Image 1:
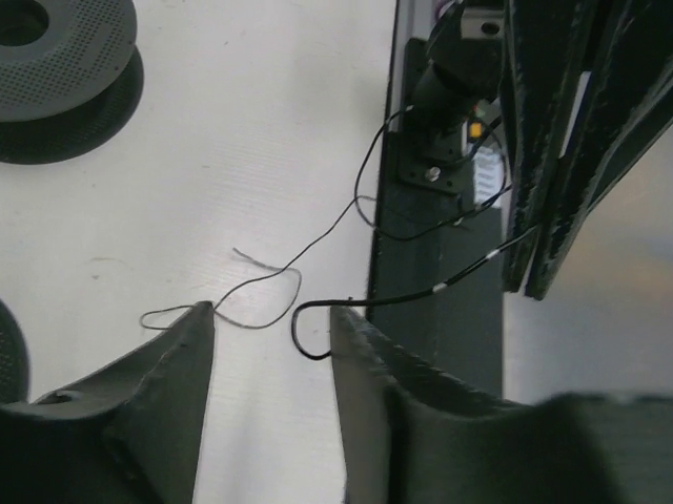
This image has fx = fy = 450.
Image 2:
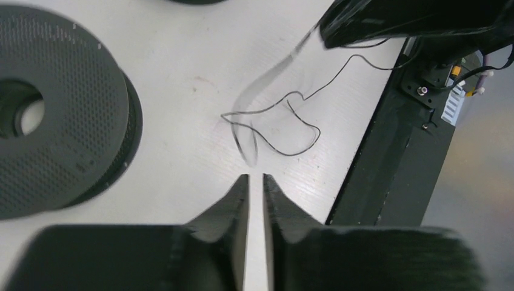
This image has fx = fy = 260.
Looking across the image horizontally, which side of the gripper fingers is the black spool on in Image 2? left
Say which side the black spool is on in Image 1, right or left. left
